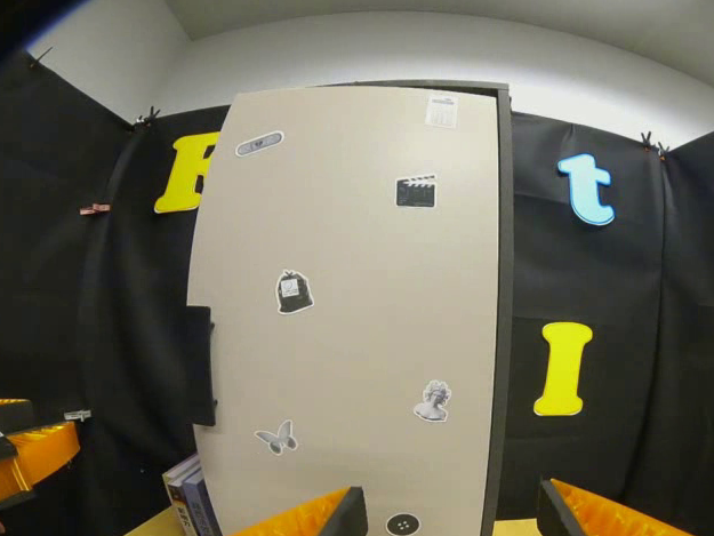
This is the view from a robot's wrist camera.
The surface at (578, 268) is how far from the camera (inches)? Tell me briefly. Approximately 35.1 inches.
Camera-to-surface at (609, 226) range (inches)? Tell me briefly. Estimated at 35.2 inches.
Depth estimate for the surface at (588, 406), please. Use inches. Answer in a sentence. I'd estimate 32.5 inches.
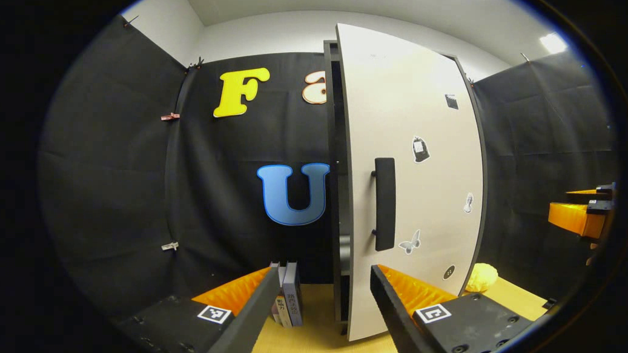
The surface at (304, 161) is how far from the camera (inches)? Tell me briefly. Approximately 33.2 inches.
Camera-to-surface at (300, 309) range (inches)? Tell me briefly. Estimated at 19.1 inches.
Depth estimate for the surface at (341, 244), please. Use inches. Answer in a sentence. I'd estimate 15.0 inches.
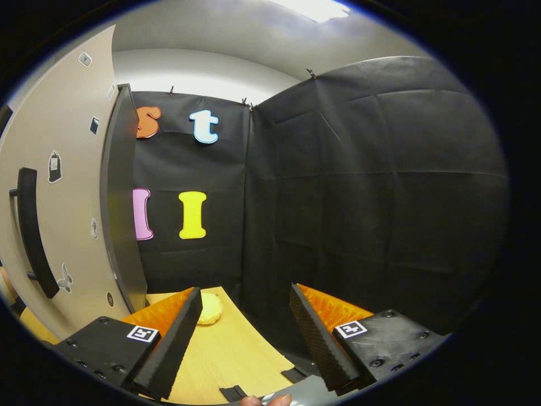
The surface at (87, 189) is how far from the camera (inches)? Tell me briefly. Approximately 8.3 inches.
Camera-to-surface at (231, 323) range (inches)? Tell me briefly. Estimated at 20.8 inches.
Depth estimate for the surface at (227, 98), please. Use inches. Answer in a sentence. I'd estimate 41.4 inches.
